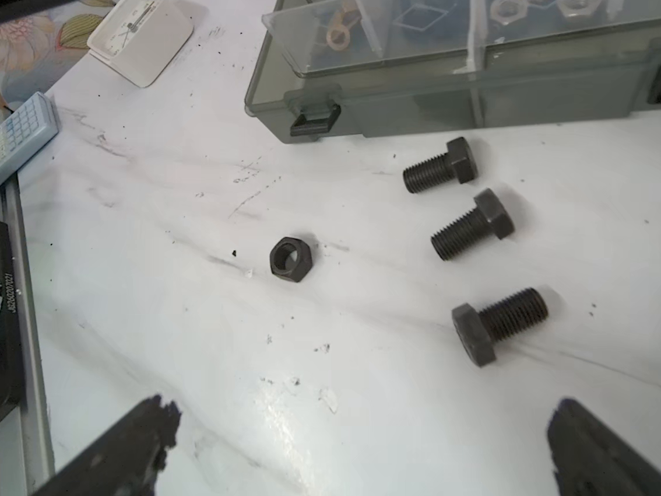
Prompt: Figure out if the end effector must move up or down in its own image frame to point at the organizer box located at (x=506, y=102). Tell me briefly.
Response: The gripper should go up.

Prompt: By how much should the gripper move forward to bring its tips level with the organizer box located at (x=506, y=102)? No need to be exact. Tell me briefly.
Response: Around 149 millimeters to go.

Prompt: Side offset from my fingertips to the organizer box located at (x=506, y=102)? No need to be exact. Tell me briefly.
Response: Best guess: 86 millimeters to the right.

